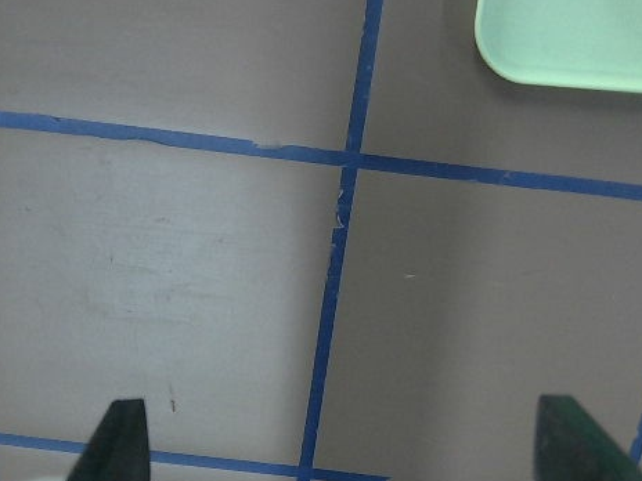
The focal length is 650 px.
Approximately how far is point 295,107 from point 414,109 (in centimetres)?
7.4

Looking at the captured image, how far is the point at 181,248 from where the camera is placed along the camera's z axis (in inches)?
16.86

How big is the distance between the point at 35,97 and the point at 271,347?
225 mm

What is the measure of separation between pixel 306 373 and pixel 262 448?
69mm

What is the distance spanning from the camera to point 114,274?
431 mm

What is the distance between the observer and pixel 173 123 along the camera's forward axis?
40.7 cm

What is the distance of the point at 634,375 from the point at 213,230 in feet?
1.020

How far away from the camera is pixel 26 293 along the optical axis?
43.4cm

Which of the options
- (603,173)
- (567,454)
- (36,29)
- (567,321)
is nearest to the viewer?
(567,454)

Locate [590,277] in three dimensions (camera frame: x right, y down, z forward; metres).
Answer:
(0.180, 0.025, 0.441)

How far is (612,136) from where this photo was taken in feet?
1.364

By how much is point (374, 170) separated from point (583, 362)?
202 mm

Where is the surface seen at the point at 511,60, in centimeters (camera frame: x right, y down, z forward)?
(11.5, -10.9, 39.9)

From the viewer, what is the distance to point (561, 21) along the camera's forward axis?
1.295 feet

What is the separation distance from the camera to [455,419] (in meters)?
0.470

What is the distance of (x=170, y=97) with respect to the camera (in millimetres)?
403

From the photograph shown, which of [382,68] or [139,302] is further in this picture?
[139,302]

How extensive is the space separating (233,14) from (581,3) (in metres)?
0.207

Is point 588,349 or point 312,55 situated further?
point 588,349

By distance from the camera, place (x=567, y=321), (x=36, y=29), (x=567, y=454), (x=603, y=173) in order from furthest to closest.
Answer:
(x=567, y=321), (x=603, y=173), (x=36, y=29), (x=567, y=454)

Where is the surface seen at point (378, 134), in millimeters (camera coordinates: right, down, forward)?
(36, -67, 412)

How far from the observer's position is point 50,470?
47.4cm

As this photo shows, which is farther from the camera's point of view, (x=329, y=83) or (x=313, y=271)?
(x=313, y=271)
